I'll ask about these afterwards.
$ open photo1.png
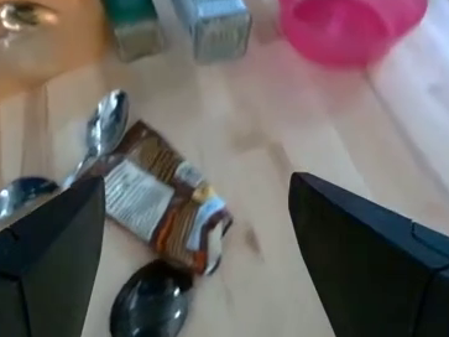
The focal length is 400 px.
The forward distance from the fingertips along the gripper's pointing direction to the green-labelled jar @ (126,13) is two hundred fifty-eight millimetres.
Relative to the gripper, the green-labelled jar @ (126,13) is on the left.
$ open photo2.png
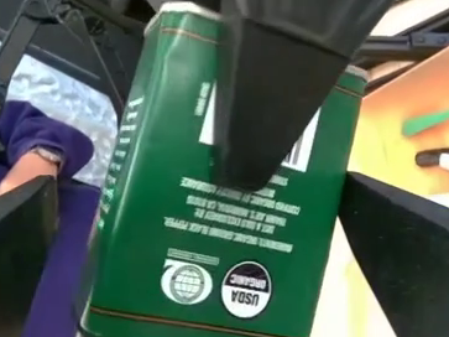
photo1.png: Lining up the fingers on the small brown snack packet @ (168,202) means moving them ten millimetres to the left and ninety millimetres down.
